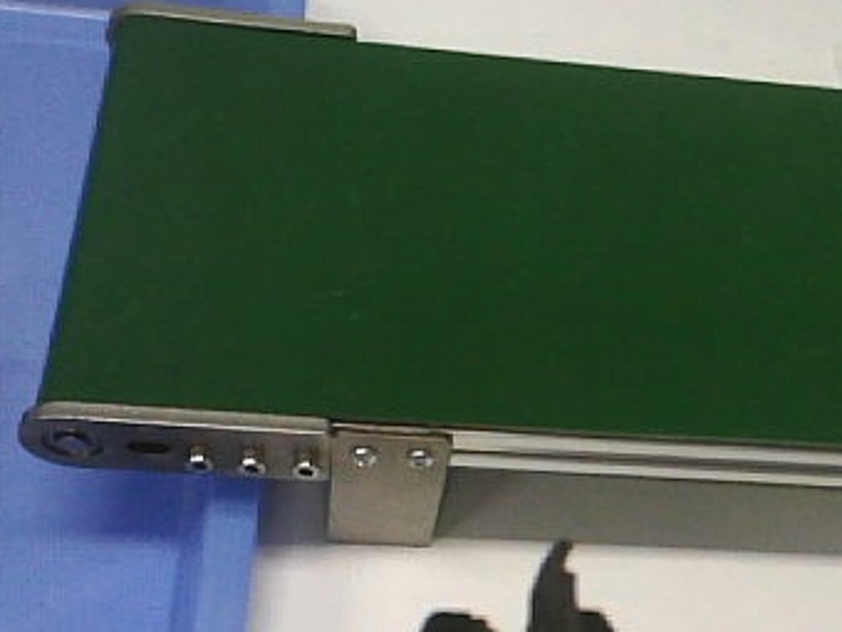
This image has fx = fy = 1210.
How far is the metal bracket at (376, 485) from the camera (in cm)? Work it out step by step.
True size ≈ 3.2 cm
Edge pixels: (333, 482), (442, 490)
Size in pixels = √((442 − 333)² + (490 − 482)²) = 109 px
Depth = focal length × true size / size in pixels = 1210 × 3.2 / 109 = 35.5 cm
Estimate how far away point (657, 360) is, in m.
0.355
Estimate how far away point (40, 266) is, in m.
0.418
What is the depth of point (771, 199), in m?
0.396
